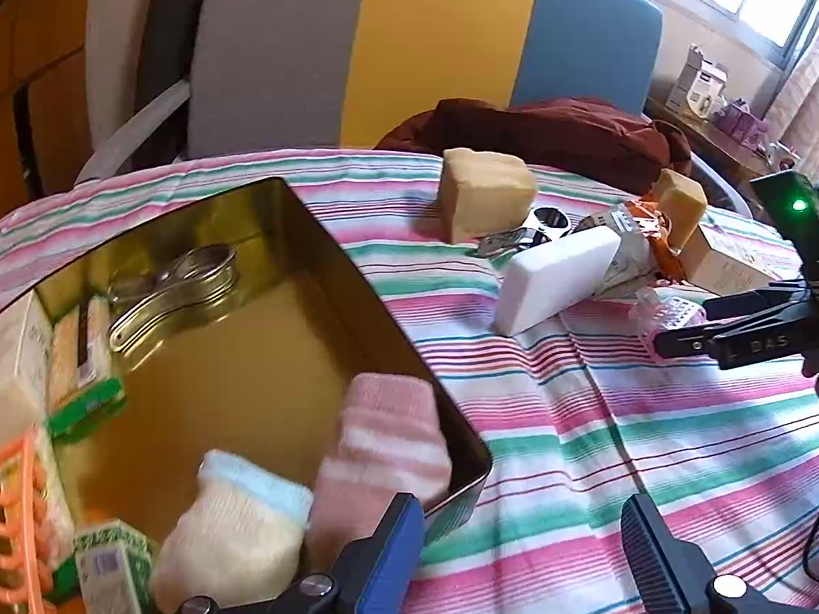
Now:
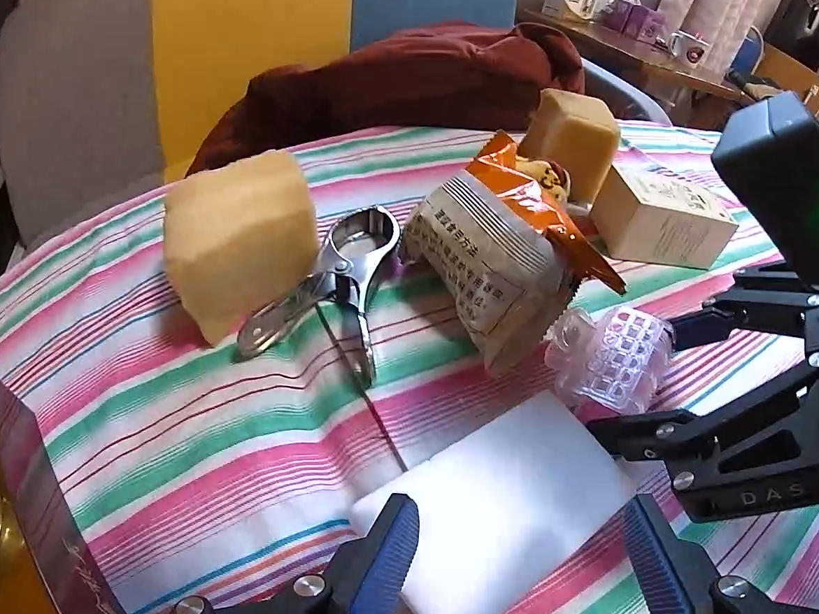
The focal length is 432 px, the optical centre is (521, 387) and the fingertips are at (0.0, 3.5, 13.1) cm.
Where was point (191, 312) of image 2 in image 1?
[453, 218]
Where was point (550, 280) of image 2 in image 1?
[644, 265]
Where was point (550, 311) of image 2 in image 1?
[640, 281]
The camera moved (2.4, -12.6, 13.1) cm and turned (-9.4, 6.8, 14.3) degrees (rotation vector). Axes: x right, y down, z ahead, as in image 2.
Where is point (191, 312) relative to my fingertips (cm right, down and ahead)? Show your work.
Match in image 1: (453, 218)
Lens distortion: significant, but it mostly cancels in the depth
With the camera's turn undone = (453, 218) rotated by (9.4, -6.8, -14.3) degrees = (337, 155)
Shift in y = 155 - 312 = -157 px
Pixels from centre = 155 - 387 = -232 px
Depth = (focal length * move down - pixels from centre * move ahead) / shift = (432 * (-12.6) - (-232) * 13.1) / (-157) = (-5443.2 - (-3039.2)) / (-157) = -2404 / (-157) = 15.3 cm
Right of the camera ~ -15.1 cm
Down from the camera ~ -3.4 cm
Offset = (right, down, depth) - fingertips = (-15.1, -3.4, 15.3) - (0.0, 3.5, 13.1) = (-15.1, -6.9, 2.2) cm
Is that point where the fingertips would close? no
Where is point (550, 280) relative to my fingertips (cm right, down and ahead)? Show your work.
Match in image 1: (644, 265)
Lens distortion: too large to triangulate
Depth by eye ~ 18.3 cm
Right of the camera = (x - centre x) * depth / focal length = (550 - 521) * 18.3 / 432 = 1.2 cm
Down from the camera = (y - centre y) * depth / focal length = (280 - 387) * 18.3 / 432 = -4.5 cm
Offset = (right, down, depth) - fingertips = (1.2, -4.5, 18.3) - (0.0, 3.5, 13.1) = (1.2, -8.0, 5.2) cm
Is that point where the fingertips would close? no
